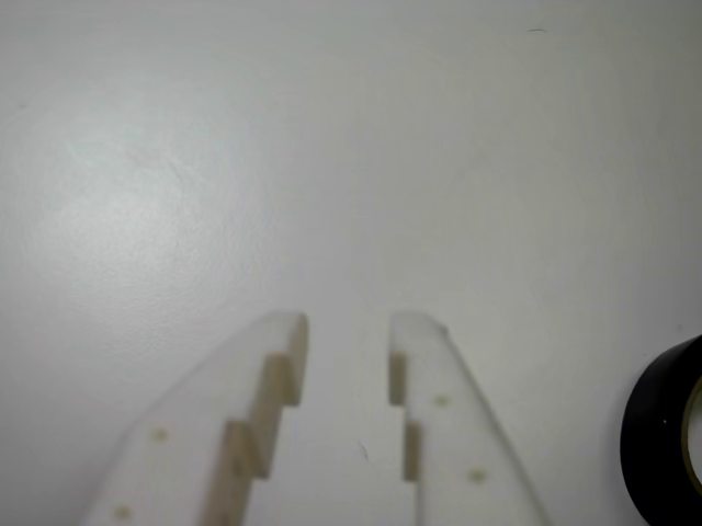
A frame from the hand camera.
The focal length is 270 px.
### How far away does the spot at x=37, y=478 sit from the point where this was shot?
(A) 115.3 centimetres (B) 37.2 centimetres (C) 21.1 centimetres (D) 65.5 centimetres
(C)

